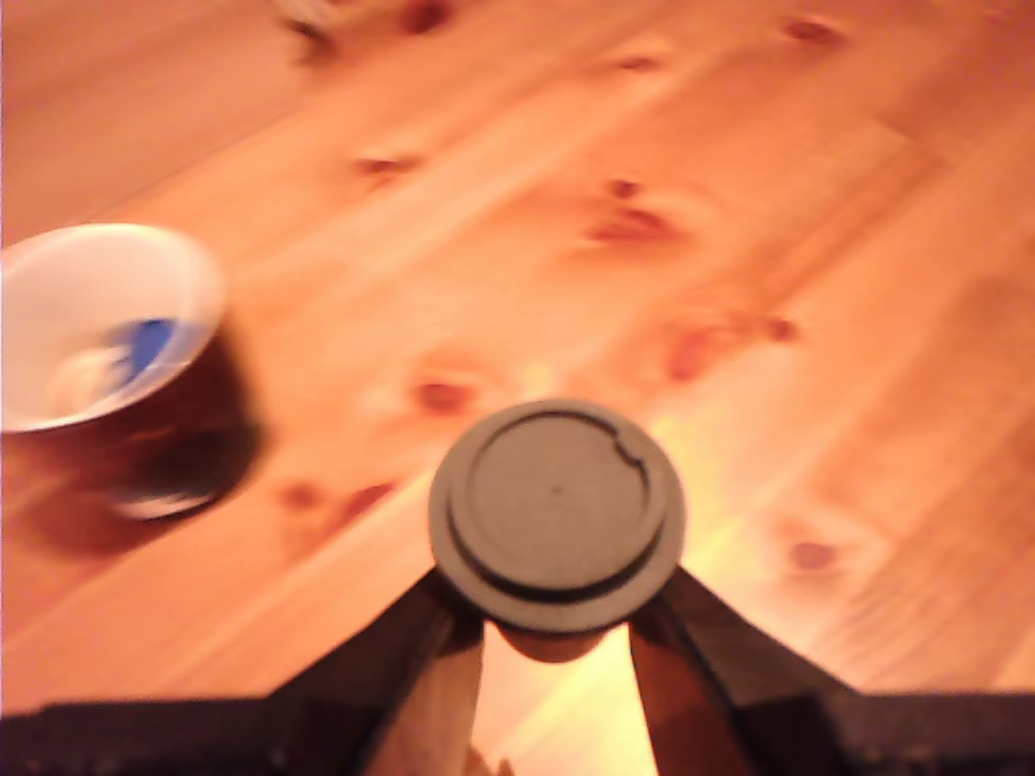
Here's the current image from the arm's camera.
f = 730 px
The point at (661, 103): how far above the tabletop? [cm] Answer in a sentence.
It's 0.0 centimeters up.

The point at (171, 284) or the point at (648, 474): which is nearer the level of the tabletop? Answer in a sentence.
The point at (171, 284) is lower.

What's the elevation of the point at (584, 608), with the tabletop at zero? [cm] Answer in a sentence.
Its height is 16.0 centimeters.

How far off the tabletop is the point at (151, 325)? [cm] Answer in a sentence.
It's 5.6 centimeters up.

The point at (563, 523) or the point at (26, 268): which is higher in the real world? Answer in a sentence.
It's the point at (563, 523).

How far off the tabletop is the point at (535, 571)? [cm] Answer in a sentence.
Its height is 16.3 centimeters.

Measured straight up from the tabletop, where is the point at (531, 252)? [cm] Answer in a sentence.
Its height is 0.0 centimeters.

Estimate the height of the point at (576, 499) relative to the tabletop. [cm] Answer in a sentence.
Its height is 16.2 centimeters.

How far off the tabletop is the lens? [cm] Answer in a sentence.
The camera is at 25.1 centimeters.

